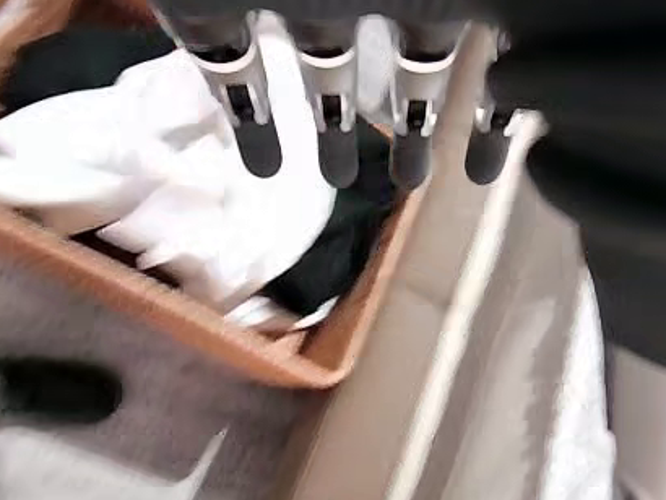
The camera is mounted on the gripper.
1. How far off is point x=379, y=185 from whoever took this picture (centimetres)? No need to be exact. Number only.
56
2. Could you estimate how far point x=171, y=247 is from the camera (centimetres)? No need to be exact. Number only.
49
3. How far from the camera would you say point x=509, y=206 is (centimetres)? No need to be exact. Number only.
54
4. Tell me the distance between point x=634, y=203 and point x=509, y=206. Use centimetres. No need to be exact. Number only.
50
